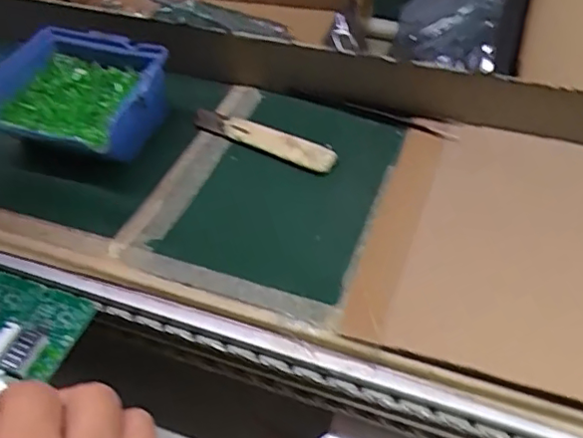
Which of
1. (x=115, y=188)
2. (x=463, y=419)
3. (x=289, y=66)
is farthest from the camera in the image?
(x=289, y=66)

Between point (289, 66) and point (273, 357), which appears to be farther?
point (289, 66)

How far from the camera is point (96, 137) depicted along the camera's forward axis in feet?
1.290

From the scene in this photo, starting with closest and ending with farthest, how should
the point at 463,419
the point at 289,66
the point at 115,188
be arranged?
the point at 463,419 < the point at 115,188 < the point at 289,66

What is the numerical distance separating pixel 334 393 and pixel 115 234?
0.530 feet

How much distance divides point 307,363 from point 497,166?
0.611 ft

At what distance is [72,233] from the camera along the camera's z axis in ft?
1.205

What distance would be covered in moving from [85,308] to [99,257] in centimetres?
3.1

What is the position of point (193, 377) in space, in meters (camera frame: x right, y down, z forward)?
(-0.064, 0.104, 0.392)

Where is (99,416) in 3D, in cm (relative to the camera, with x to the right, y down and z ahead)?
(-7.8, 8.1, 24.5)

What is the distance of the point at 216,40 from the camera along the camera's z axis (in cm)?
45.2

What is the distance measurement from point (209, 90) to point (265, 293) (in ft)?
0.707

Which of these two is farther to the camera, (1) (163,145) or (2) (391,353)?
(1) (163,145)

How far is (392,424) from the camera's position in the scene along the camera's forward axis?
1.062ft

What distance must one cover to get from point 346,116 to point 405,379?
0.686ft

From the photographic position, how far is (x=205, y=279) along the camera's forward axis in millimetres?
338

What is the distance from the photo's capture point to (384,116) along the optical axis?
1.419ft

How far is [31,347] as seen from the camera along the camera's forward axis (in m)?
0.325

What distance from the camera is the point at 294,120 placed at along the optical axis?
1.456ft

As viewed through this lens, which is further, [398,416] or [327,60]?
[327,60]

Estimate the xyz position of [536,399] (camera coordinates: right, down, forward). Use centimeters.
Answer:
(11.6, 8.5, 28.3)

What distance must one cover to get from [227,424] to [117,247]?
0.139 m

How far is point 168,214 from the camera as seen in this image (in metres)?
0.371
